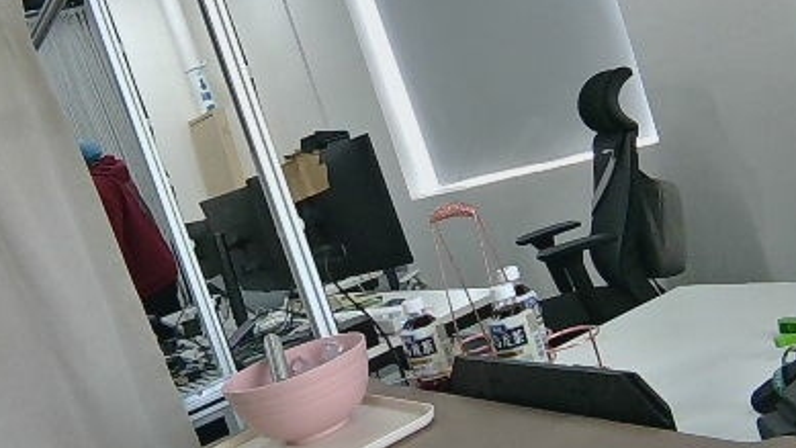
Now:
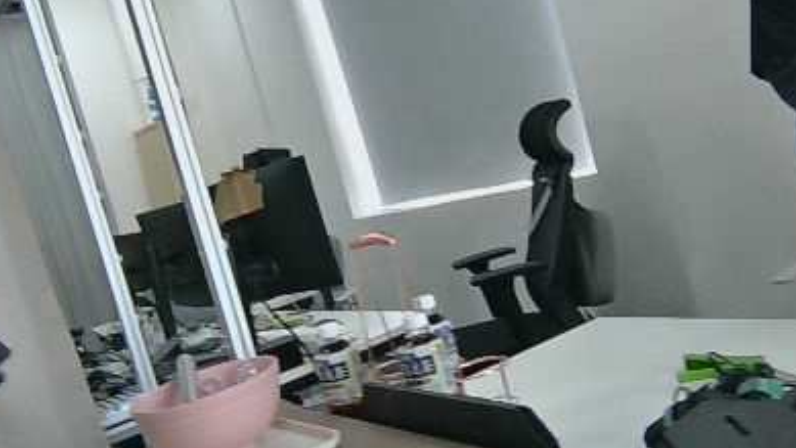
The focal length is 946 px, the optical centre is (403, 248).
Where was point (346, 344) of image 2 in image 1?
[432, 318]
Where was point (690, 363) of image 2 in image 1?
[785, 326]
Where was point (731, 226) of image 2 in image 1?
out of view
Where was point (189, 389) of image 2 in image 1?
[279, 368]
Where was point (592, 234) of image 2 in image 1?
[659, 204]
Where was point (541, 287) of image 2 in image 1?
[609, 260]
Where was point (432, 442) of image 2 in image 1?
[532, 413]
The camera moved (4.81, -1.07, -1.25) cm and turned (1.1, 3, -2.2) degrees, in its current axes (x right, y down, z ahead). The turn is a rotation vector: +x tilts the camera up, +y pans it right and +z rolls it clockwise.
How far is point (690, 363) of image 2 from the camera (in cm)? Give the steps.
Match in image 1: (785, 326)
Lens distortion: small
Corrected for the turn = (785, 326) rotated by (-1.1, -3, 2.2) degrees = (726, 356)
Parallax in x = 726 - 690 = 36 px
Pixels from centre = 726 - 403 = 323 px
Depth = (focal length * move right - pixels from centre * move ahead) / parallax = (946 * 4.81 - 323 * (-1.25)) / 36 = (4550.26 - (-403.75)) / 36 = 4954.01 / 36 = 137.6 cm
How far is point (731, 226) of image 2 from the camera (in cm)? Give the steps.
Match in image 1: out of view, so can't triangulate
Estimated depth ≈ 303.5 cm
